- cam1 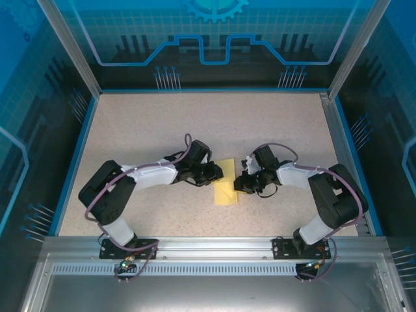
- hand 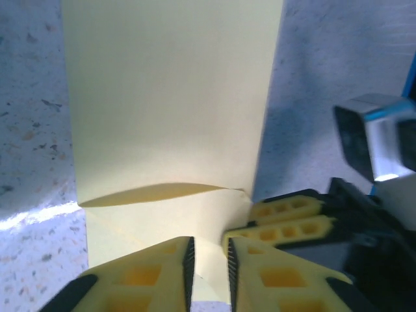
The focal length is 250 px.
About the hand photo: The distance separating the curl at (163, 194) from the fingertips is 2.2 inches.
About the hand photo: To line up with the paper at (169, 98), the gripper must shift left.
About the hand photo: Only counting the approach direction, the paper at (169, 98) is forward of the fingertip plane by 2.3 inches.
